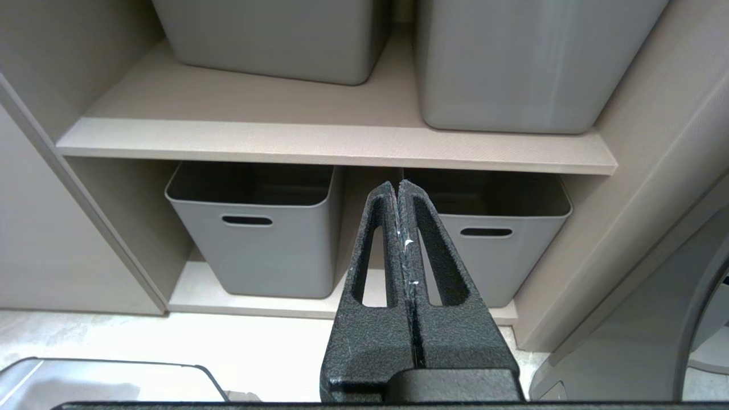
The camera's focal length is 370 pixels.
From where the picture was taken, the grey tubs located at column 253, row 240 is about 57.7 centimetres away.
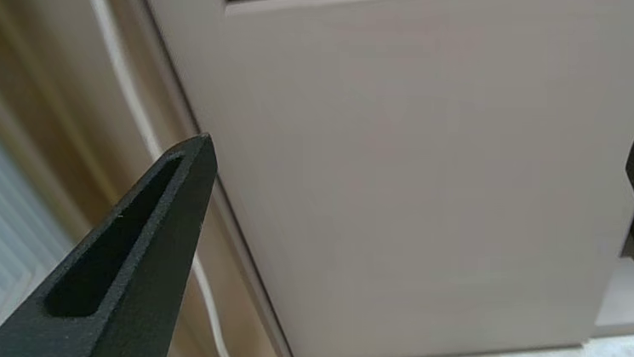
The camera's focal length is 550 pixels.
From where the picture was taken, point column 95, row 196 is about 41.7 centimetres away.
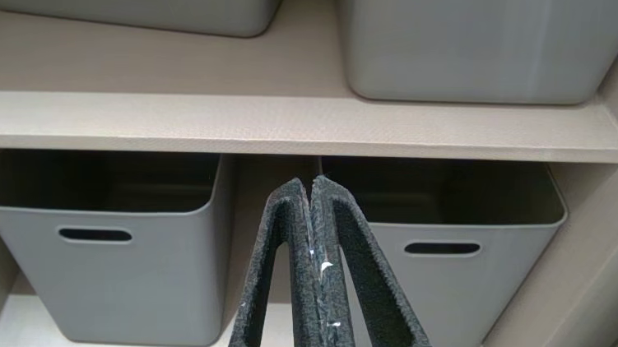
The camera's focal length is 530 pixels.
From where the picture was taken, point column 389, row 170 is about 82.5 centimetres away.
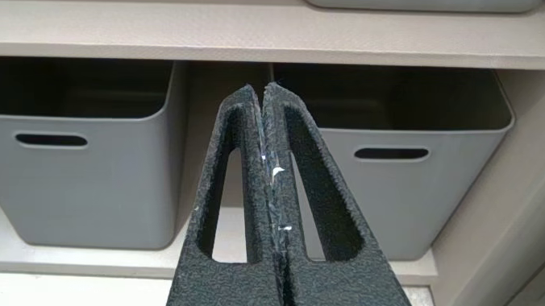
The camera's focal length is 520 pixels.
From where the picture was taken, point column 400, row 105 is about 80.6 centimetres away.
